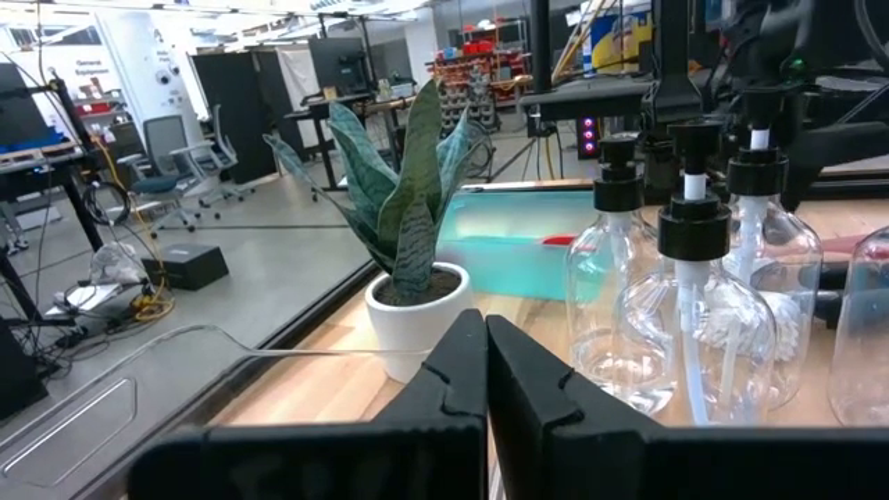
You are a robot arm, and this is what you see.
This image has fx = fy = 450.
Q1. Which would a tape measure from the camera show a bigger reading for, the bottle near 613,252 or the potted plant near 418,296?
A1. The potted plant.

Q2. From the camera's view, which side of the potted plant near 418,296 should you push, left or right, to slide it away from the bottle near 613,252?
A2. Right.

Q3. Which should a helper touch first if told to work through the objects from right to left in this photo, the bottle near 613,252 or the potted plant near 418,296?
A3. The bottle.

